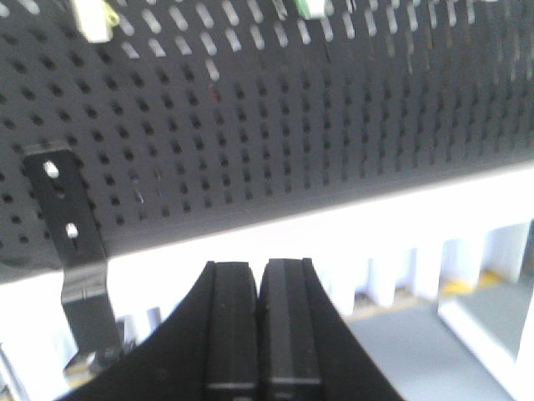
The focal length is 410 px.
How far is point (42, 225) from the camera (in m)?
0.285
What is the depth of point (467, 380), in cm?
113.3
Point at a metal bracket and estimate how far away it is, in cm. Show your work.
Pixel: (52, 171)
Endpoints: (48, 151), (103, 349)
Size in the image = √((103 - 48)² + (349 - 151)²) = 205 px
Actual size ≈ 14.5 cm
Depth = focal length · actual size / size in the image = 410 · 14.5 / 205 = 29.0 cm
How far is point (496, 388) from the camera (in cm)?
110.5
